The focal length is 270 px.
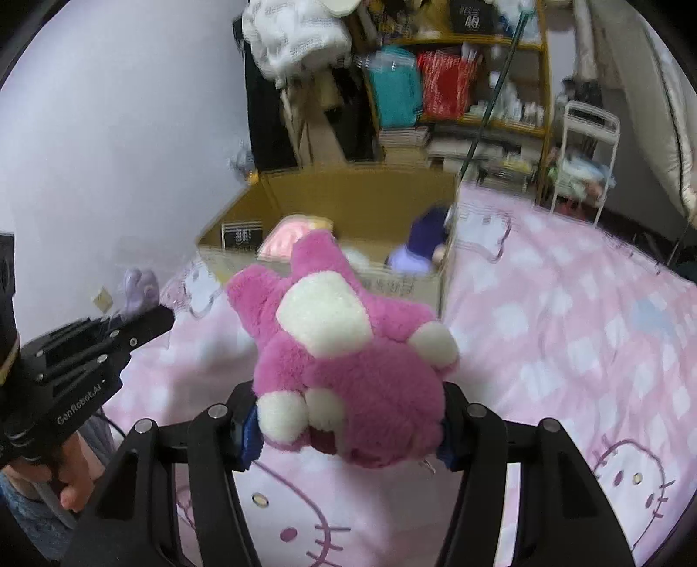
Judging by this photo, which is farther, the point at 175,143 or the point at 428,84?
the point at 175,143

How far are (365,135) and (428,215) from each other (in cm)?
104.9

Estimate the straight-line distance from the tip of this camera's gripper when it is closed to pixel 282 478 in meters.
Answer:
0.147

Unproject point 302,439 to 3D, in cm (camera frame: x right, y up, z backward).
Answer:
(-1.4, -4.9, -7.7)

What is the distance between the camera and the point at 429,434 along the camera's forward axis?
73 mm

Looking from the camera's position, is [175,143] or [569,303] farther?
[175,143]

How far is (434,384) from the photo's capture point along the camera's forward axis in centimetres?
8.1

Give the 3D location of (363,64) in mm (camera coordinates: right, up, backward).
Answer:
(57, 798, -708)

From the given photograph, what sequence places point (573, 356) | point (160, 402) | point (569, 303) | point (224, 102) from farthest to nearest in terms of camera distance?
point (224, 102), point (160, 402), point (569, 303), point (573, 356)

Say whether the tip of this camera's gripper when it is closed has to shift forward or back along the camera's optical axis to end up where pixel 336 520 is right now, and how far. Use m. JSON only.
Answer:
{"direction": "forward", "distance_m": 0.025}

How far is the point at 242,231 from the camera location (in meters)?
0.280

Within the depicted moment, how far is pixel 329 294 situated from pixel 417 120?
1.035 m

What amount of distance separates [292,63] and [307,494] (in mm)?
934

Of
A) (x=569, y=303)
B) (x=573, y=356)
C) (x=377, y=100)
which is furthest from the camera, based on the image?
(x=377, y=100)

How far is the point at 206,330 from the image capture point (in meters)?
0.317

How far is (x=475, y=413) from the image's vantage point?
0.073 m

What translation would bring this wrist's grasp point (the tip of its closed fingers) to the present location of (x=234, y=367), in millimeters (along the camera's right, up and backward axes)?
(-126, -49, -142)

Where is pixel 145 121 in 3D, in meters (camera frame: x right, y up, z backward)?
(-0.811, 0.675, -0.691)

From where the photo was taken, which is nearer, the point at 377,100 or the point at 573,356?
the point at 573,356

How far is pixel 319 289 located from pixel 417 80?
0.999m

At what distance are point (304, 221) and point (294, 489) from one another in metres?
0.252

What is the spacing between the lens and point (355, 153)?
42.91 inches

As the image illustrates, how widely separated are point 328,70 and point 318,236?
3.632 feet

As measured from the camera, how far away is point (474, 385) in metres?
0.206

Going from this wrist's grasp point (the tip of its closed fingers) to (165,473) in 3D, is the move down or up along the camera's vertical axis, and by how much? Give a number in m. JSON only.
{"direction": "down", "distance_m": 0.020}

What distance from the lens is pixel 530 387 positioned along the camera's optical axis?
18.7cm

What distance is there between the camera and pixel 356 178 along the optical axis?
0.278 metres
